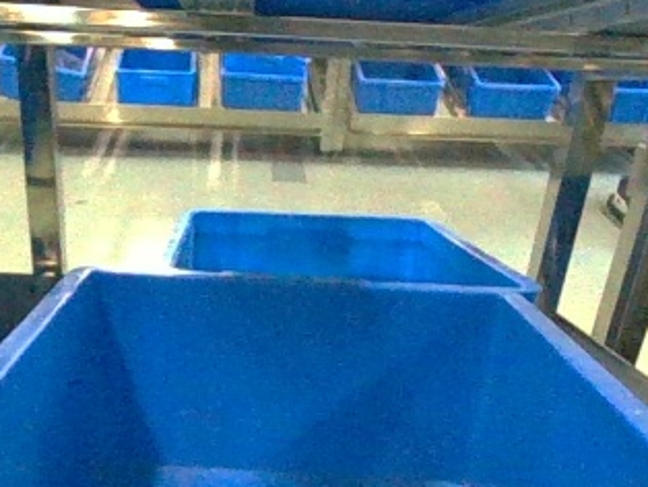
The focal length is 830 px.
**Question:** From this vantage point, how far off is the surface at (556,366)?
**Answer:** Looks like 54.0 cm.

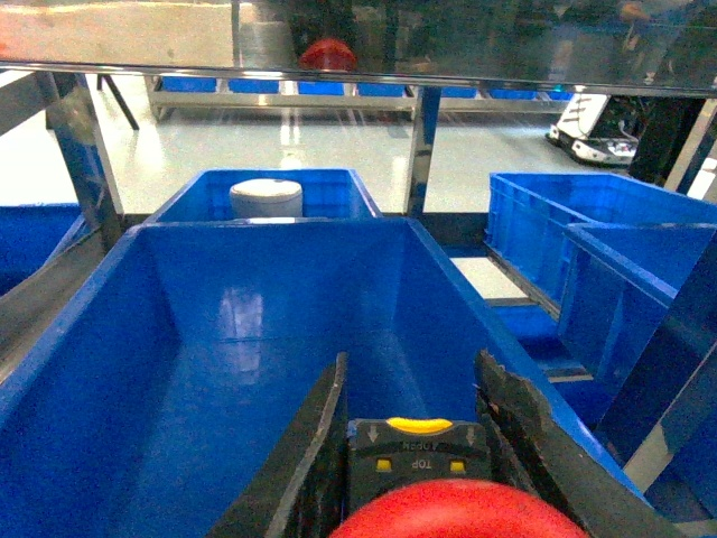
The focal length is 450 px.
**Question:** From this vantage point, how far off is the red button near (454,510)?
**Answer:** Looks like 6.1 cm.

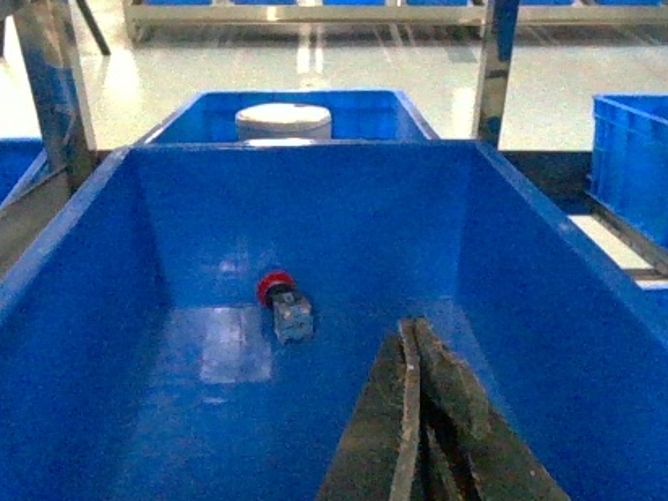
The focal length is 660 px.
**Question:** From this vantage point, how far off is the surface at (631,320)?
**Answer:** Looks like 34.1 cm.

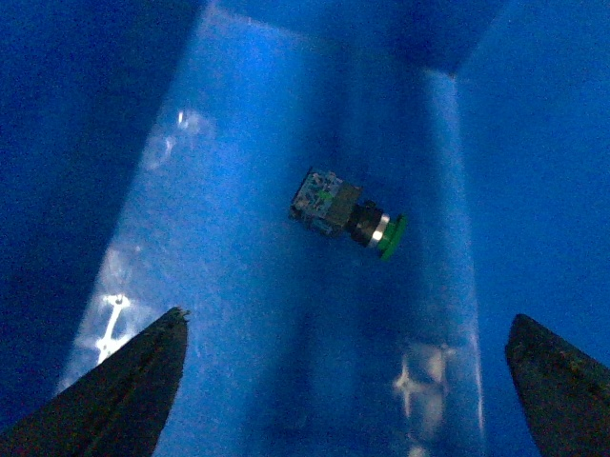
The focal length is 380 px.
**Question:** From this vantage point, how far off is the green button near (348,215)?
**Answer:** Looks like 26.7 cm.

